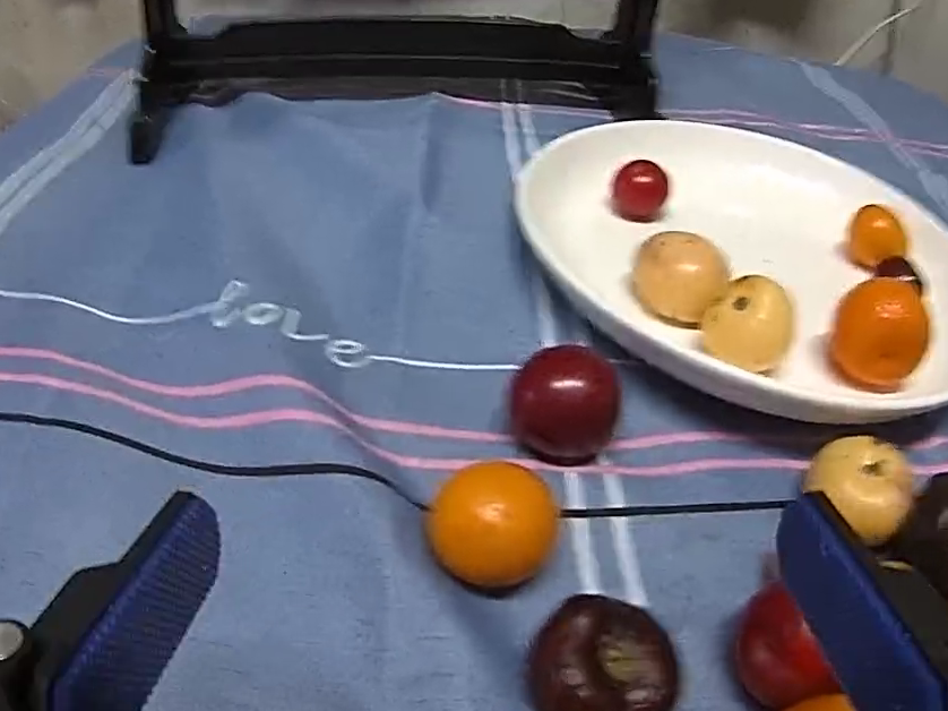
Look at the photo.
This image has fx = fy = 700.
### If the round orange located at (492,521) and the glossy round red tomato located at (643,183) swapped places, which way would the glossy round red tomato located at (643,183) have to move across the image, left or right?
Left

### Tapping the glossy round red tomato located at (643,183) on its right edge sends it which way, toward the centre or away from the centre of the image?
Toward the centre

